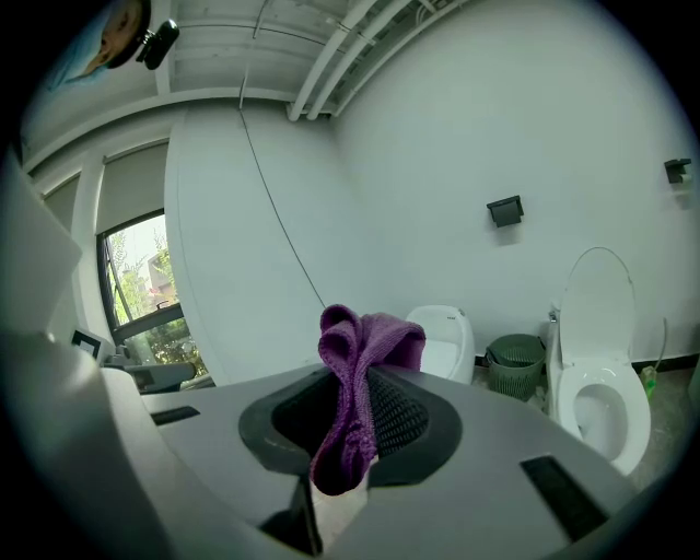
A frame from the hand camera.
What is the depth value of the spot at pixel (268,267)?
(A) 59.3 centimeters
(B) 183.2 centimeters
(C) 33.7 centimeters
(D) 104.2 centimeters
D
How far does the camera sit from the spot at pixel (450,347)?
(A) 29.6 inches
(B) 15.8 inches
A
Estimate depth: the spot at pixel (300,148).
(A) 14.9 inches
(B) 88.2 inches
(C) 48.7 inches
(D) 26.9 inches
C
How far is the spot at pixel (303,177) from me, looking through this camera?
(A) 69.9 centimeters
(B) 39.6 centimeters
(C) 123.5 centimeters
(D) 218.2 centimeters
C
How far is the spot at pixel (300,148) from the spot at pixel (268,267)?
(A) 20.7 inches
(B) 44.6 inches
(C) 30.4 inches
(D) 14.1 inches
B
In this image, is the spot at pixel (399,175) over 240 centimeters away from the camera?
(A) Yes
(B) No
B
